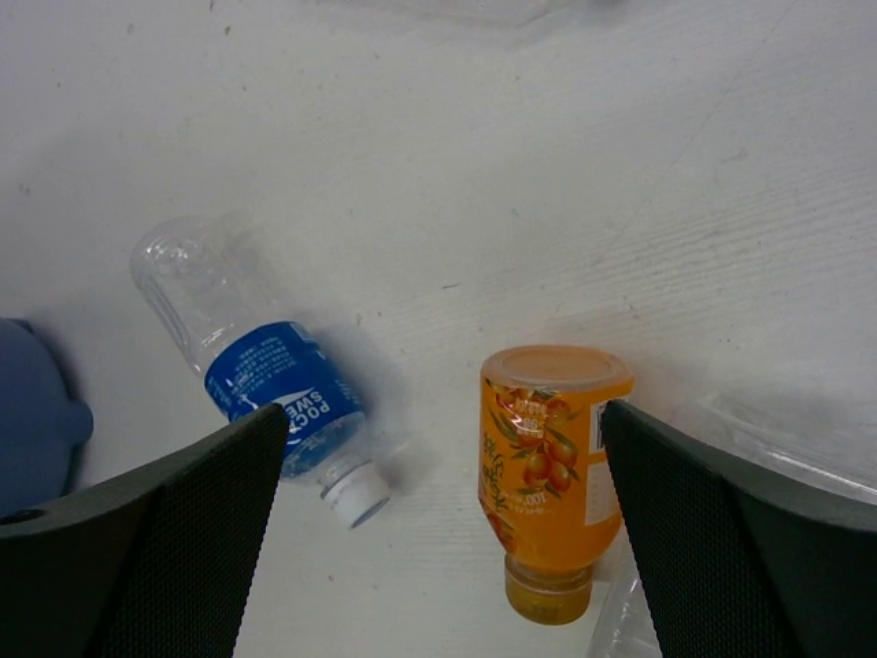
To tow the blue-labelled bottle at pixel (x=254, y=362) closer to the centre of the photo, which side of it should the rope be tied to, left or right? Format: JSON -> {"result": "right"}
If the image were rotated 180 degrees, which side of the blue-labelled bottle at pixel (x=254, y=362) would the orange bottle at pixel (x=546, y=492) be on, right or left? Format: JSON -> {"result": "left"}
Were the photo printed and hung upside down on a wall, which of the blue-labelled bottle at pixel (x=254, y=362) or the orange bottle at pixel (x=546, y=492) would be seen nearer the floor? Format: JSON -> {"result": "the blue-labelled bottle"}
